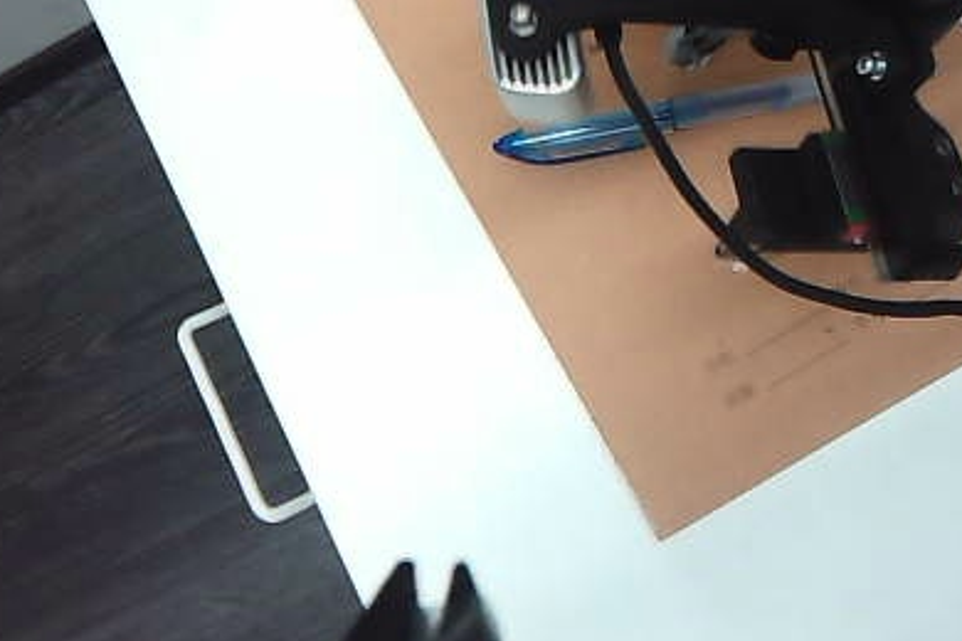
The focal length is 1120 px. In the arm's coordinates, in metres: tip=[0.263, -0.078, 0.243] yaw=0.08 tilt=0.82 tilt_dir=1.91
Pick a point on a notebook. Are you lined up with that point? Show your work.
Notebook: pixel (640, 353)
Spot straight below the gripper: (736, 513)
Offset right in the picture: about -0.031 m
Offset up in the picture: about 0.052 m
Picture right, in the arm's axes = (cos(yaw), sin(yaw)) = (cos(0.08), sin(0.08)) = (0.997, 0.080)
Picture up, in the arm's axes = (-sin(yaw), cos(yaw)) = (-0.080, 0.997)
Move = offset right * picture right + offset up * picture up = -0.031 * (0.997, 0.080) + 0.052 * (-0.080, 0.997) = (-0.035, 0.049) m
Target = tip + move = (0.263, -0.078) + (-0.035, 0.049) = (0.228, -0.029) m
Distance to move = sqrt((-0.035)^2 + 0.049^2) = 0.060 m
Lined up (within 0.02 m)? 0.060 >= 0.02, so no
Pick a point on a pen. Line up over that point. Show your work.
Pen: pixel (578, 139)
Spot straight below the gripper: (736, 513)
Offset right in the picture: about -0.050 m
Offset up in the picture: about 0.126 m
Picture right, in the arm's axes = (cos(yaw), sin(yaw)) = (cos(0.08), sin(0.08)) = (0.997, 0.080)
Picture up, in the arm's axes = (-sin(yaw), cos(yaw)) = (-0.080, 0.997)
Move = offset right * picture right + offset up * picture up = -0.050 * (0.997, 0.080) + 0.126 * (-0.080, 0.997) = (-0.060, 0.122) m
Target = tip + move = (0.263, -0.078) + (-0.060, 0.122) = (0.203, 0.044) m
Distance to move = sqrt((-0.060)^2 + 0.122^2) = 0.136 m
Lined up before moving (within 0.02 m)? 0.136 >= 0.02, so no
